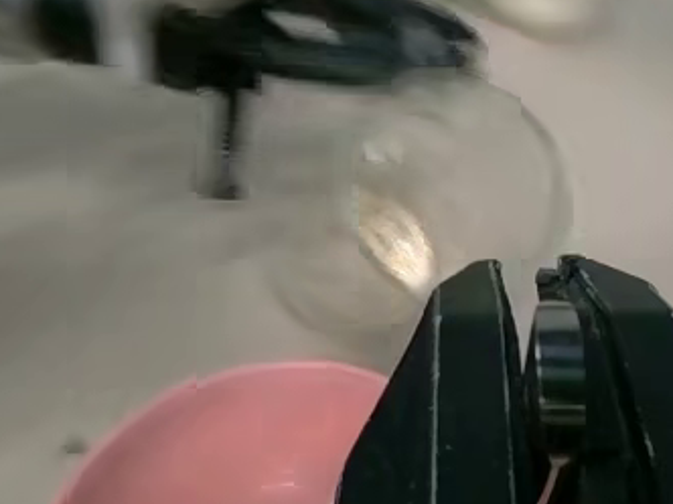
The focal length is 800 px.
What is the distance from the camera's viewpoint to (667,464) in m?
0.060

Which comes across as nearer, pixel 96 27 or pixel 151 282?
pixel 96 27

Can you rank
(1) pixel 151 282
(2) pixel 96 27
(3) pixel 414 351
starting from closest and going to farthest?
(3) pixel 414 351, (2) pixel 96 27, (1) pixel 151 282

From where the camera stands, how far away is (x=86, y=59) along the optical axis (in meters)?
0.251

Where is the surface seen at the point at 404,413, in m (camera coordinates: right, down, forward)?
(0.006, 0.014, 0.068)

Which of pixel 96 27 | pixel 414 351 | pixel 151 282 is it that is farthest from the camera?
pixel 151 282

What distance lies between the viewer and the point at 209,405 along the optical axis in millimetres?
242

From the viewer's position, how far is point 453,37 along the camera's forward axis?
28.0 centimetres

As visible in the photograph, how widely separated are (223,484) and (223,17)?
0.141 metres

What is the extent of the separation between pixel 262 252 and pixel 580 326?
0.873 feet

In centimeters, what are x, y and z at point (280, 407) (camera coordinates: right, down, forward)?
(-1.6, 4.7, 25.0)

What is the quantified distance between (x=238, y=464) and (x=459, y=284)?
18.3 cm

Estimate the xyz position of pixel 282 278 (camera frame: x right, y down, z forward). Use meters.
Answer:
(-0.021, 0.010, 0.329)

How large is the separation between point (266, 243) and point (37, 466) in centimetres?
12.1

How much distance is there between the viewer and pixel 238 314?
31.5cm

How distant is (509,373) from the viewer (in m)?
0.069

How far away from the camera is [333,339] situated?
0.312 meters

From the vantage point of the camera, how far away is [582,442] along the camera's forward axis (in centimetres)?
6.5

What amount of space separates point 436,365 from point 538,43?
0.474 m

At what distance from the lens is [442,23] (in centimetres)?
28.0

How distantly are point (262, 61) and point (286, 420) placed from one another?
0.368ft

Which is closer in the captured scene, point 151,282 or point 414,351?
point 414,351
